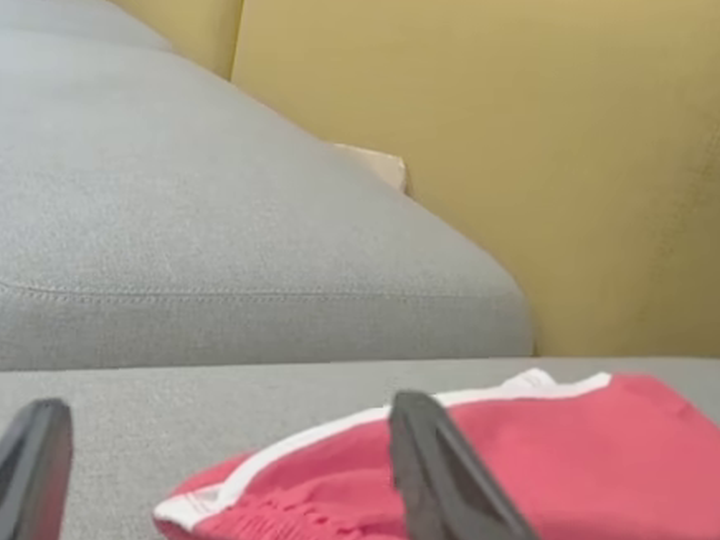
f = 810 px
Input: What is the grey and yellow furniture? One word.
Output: Sofa
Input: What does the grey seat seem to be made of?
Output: Woven fabric
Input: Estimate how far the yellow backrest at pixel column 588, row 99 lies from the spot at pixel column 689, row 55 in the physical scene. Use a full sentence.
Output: The distance of the spot at pixel column 689, row 55 from the yellow backrest at pixel column 588, row 99 is about 105 millimeters.
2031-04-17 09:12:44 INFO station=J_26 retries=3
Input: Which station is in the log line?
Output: The station in the log line is J_26.
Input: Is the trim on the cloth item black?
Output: No, it's white.
